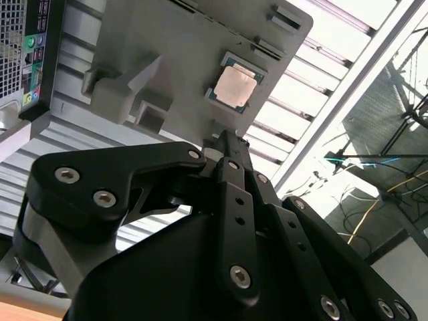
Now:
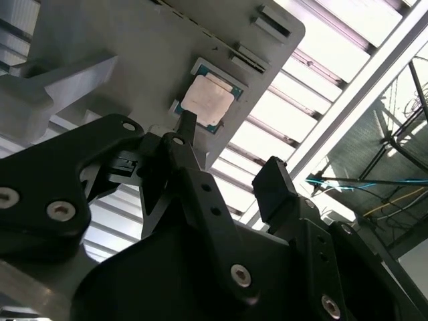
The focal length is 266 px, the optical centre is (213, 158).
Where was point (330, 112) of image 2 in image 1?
[339, 88]
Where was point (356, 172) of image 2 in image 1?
[377, 148]
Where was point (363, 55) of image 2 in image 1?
[365, 37]
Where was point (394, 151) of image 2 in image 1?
[417, 125]
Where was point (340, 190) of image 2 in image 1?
[362, 166]
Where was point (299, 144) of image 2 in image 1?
[314, 118]
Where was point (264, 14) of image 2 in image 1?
[278, 13]
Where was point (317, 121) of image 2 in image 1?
[328, 97]
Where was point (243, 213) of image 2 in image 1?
hidden
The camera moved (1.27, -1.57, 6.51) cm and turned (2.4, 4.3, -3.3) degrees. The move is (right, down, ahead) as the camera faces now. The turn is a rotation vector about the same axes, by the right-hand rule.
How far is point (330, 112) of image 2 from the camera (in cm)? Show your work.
Same point in image 1: (339, 88)
Lens distortion: small
Without the rotation = (339, 88) rotated by (-2.4, -4.3, 3.3) degrees = (318, 108)
Disparity in x = 318 − 330 = -12 px
Pixels from centre = 318 − 213 = 105 px
Depth = (focal length × move right − pixels from centre × move ahead) ÷ disparity = (266 × 1.27 − 105 × 6.51) ÷ (-12) = (337.82 − 683.55) ÷ (-12) = -345.73 ÷ (-12) = 28.8 cm
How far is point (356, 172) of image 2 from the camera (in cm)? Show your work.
Same point in image 1: (377, 148)
Lens distortion: small
Without the rotation = (377, 148) rotated by (-2.4, -4.3, 3.3) degrees = (351, 168)
Disparity in x = 351 − 356 = -5 px, too small to triangulate
Depth by eye ≈ 129.7 cm
